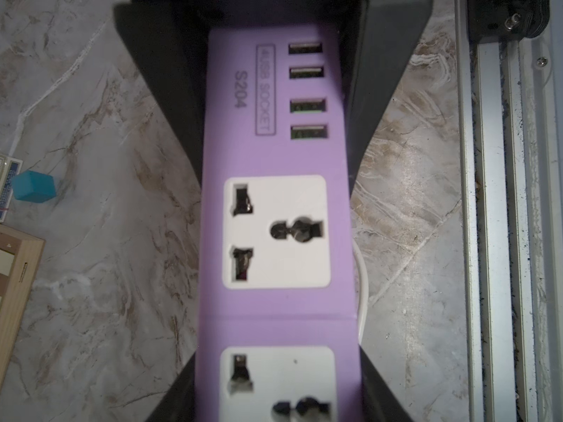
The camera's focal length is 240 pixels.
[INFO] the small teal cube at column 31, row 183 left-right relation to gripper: left
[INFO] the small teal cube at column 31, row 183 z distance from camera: 304 mm
